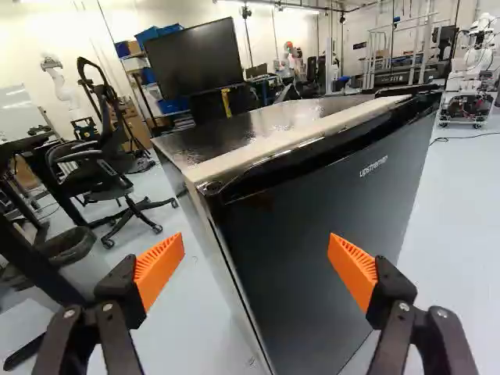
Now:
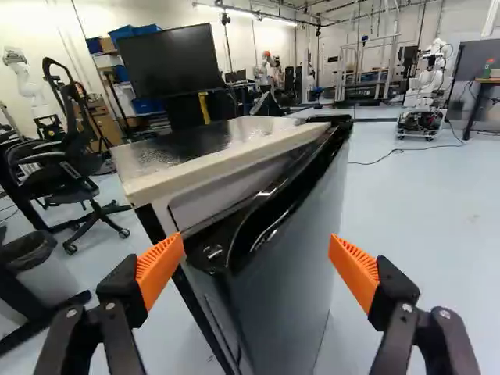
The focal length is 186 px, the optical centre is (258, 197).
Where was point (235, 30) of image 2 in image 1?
[255, 24]
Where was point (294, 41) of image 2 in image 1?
[316, 29]
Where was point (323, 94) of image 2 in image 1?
[349, 84]
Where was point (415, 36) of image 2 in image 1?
[451, 15]
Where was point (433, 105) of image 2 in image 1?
[481, 88]
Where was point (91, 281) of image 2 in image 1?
hidden
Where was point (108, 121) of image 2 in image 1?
[137, 122]
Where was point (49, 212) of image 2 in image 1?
[88, 208]
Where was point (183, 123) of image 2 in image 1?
[206, 120]
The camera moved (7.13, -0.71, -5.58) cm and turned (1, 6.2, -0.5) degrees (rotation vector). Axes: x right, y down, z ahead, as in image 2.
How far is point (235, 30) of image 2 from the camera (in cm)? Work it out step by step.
Same point in image 1: (255, 24)
Lens distortion: too large to triangulate
Estimated depth ≈ 557.3 cm
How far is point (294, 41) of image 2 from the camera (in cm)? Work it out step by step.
Same point in image 1: (316, 29)
Lens distortion: too large to triangulate
Estimated depth ≈ 759.2 cm
